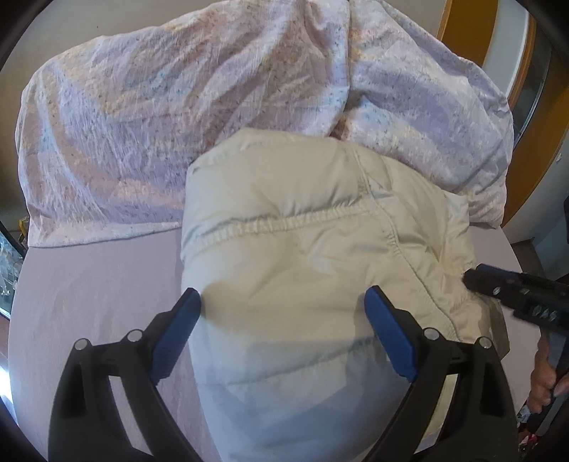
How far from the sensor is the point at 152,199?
24.5 cm

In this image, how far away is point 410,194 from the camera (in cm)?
16.8

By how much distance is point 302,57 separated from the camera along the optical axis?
207mm

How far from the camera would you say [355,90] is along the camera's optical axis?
0.804 feet

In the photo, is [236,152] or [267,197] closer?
[267,197]

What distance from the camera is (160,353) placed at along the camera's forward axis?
2.50 inches

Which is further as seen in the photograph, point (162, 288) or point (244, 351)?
point (162, 288)

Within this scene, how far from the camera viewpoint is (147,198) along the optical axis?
24.3 cm

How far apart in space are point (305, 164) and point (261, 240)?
68 mm

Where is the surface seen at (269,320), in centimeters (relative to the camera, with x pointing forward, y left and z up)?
(10.5, 0.7, -4.5)

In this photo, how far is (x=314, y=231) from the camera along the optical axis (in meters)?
0.13

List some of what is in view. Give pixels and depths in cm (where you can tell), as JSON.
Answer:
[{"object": "cream padded jacket", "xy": [302, 248], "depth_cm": 12.7}, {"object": "lilac bed sheet", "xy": [89, 291]}, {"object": "crumpled pastel duvet", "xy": [177, 117], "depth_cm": 19.6}]

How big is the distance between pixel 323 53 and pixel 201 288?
11.96 inches

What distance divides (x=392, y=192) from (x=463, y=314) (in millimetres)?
118

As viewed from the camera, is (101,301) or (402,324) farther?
(101,301)

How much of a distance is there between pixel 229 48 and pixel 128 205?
23.3cm

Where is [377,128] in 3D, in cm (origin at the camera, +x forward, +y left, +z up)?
(26.1, -13.0, 14.4)

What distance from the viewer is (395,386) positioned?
0.09 m
